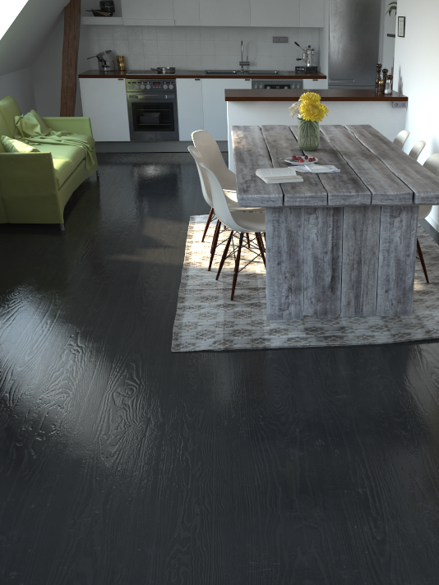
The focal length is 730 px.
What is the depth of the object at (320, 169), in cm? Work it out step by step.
Opposite edges: (299, 166), (340, 170)
Physical span ~ 23.6 cm
Span in the image = sqrt((340 - 299)**2 + (170 - 166)**2) = 41 px
Distance = focal length * physical span / span in the image = 730 * 23.6 / 41 = 420.2 cm
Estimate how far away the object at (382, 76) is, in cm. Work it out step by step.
Opposite edges: (380, 63), (378, 93)
Physical span ~ 29.2 cm
Span in the image = sqrt((380 - 378)**2 + (93 - 63)**2) = 30 px
Distance = focal length * physical span / span in the image = 730 * 29.2 / 30 = 710.5 cm
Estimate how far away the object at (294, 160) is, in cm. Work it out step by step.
Opposite edges: (280, 158), (309, 158)
Physical span ~ 17.5 cm
Span in the image = 309 - 280 = 29 px
Distance = focal length * physical span / span in the image = 730 * 17.5 / 29 = 440.5 cm
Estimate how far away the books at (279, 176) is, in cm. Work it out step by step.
Opposite edges: (260, 178), (301, 176)
Physical span ~ 22.7 cm
Span in the image = sqrt((301 - 260)**2 + (178 - 176)**2) = 41 px
Distance = focal length * physical span / span in the image = 730 * 22.7 / 41 = 404.2 cm
